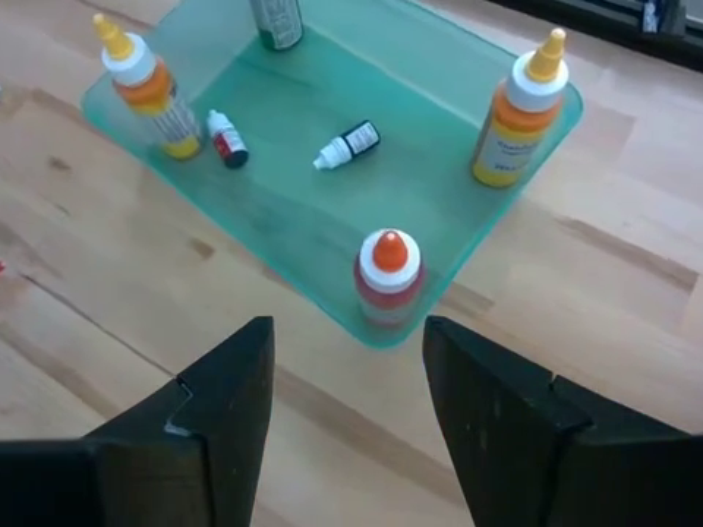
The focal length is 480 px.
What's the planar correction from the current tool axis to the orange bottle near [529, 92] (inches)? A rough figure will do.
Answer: 4 inches to the right, 2 inches up.
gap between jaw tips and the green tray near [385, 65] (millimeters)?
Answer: 306 millimeters.
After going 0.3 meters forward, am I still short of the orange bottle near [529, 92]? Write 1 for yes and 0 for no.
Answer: 0
